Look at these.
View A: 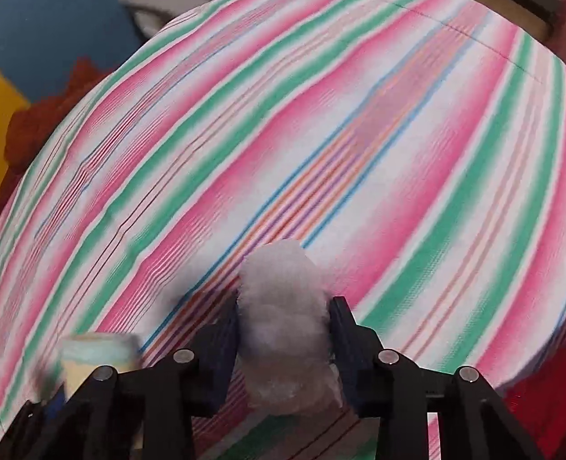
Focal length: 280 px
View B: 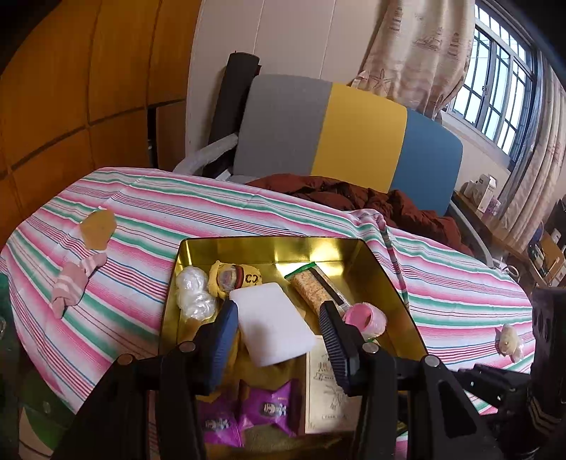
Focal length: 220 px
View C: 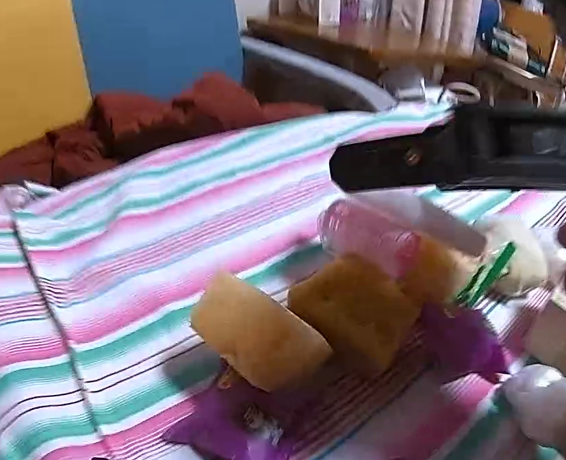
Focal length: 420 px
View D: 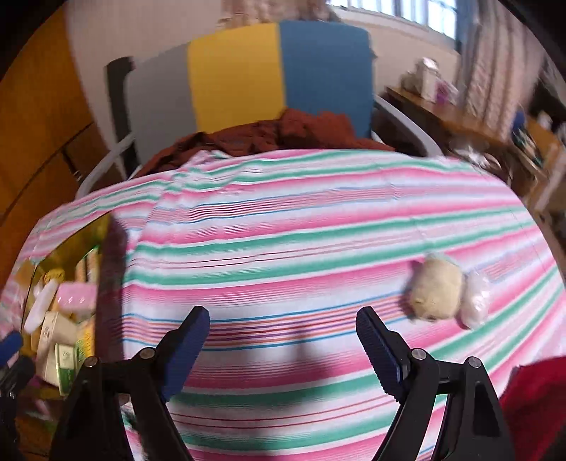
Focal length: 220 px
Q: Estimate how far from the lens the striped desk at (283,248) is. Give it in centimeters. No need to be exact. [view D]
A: 26cm
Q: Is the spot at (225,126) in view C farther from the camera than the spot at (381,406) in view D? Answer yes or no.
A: yes
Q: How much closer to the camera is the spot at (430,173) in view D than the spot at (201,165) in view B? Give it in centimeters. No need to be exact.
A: 36cm
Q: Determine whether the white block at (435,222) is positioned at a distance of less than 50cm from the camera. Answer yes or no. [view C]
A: yes
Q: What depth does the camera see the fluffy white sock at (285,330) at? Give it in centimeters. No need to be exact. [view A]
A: 10cm
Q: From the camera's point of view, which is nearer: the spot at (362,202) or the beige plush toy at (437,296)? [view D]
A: the beige plush toy at (437,296)
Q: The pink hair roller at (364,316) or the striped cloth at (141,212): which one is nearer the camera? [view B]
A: the pink hair roller
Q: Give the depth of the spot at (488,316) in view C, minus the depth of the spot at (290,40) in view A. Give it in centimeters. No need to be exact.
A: 5cm
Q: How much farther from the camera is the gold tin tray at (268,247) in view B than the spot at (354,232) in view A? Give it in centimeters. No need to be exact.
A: 15cm
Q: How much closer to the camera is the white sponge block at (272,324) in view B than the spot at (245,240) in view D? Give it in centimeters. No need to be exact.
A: 9cm
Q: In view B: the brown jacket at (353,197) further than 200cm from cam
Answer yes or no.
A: no
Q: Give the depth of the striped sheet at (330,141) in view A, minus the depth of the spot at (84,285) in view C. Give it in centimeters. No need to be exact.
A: -9cm
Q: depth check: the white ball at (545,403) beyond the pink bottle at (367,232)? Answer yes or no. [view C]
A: no
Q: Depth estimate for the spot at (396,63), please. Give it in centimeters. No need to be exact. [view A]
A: 20cm
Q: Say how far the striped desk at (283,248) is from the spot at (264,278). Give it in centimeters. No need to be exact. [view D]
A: 4cm
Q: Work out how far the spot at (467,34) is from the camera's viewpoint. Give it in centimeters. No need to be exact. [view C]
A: 142cm
